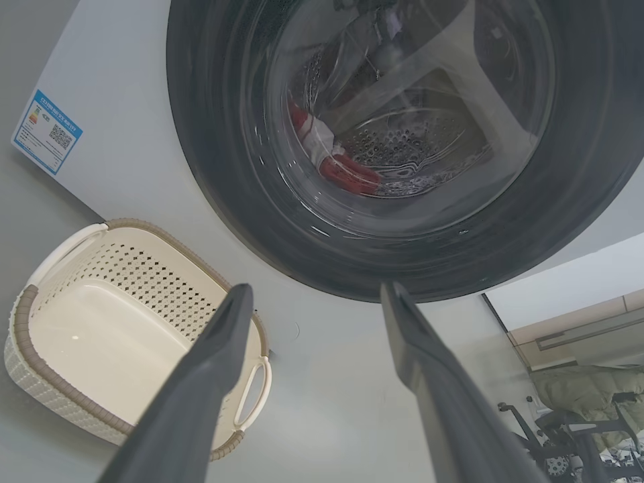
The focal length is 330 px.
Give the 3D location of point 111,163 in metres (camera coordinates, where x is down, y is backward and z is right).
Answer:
(-0.097, -0.399, -0.262)

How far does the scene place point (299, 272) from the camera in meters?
0.43

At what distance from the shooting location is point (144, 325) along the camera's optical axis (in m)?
0.46

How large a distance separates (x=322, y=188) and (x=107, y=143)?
0.864 feet

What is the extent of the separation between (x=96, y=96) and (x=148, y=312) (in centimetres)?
28.4

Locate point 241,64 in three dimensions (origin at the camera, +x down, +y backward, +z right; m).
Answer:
(-0.171, -0.320, -0.077)

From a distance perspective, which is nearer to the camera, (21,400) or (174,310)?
(21,400)

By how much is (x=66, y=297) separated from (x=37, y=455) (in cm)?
17.4

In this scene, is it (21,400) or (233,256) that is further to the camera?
(233,256)

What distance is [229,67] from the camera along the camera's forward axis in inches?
12.49

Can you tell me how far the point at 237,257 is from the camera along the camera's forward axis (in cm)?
47.1

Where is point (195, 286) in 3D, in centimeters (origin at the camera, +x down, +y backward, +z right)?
(6.3, -44.8, -17.5)

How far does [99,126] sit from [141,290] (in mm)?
216

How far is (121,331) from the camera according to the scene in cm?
43.2

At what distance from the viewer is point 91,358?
1.269 feet

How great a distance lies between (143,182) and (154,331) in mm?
212

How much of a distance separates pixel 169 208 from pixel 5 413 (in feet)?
0.92

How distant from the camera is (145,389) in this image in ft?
1.35

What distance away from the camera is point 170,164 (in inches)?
15.31

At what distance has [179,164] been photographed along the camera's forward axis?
0.39 metres
